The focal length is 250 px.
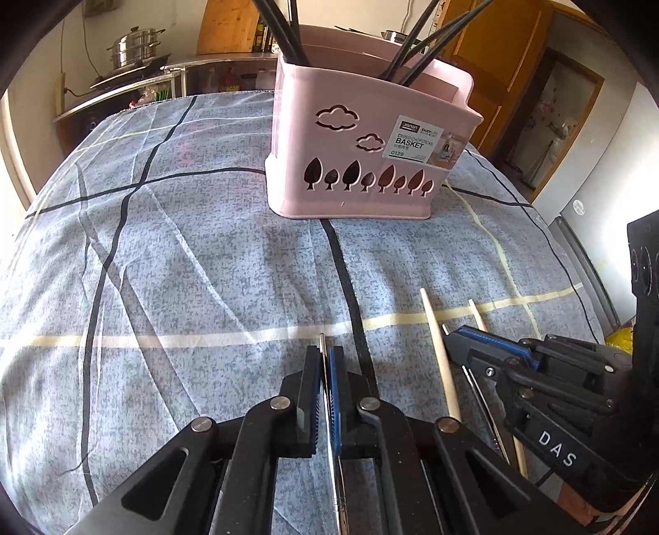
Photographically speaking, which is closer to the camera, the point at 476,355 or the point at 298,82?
the point at 298,82

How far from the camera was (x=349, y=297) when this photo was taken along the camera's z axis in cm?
14.9

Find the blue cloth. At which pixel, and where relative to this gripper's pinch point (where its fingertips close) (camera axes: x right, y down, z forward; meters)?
[185, 255], offset (-0.088, -0.055, 0.010)

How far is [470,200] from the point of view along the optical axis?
0.823ft

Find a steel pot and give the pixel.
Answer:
[134, 45]

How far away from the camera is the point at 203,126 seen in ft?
0.80

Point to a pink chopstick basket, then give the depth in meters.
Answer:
(363, 164), 0.157 meters

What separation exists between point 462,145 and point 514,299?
137 millimetres

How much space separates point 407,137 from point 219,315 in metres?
0.16

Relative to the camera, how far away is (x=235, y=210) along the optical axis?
0.561 feet

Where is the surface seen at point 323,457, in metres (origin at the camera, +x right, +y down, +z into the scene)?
(-0.001, 0.079, 0.099)

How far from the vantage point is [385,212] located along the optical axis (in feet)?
0.65

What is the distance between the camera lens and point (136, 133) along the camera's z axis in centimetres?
22.7

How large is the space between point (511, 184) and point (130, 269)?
53.9cm

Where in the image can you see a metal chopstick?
[329,411]

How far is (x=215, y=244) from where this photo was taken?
150mm

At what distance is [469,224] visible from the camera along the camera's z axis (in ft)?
0.73

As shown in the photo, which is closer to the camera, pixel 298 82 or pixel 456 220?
pixel 298 82

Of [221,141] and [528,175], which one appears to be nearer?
[221,141]

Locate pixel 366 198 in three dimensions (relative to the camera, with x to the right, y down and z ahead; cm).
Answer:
(3.1, -6.9, 18.6)

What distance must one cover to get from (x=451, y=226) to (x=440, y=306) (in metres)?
0.09
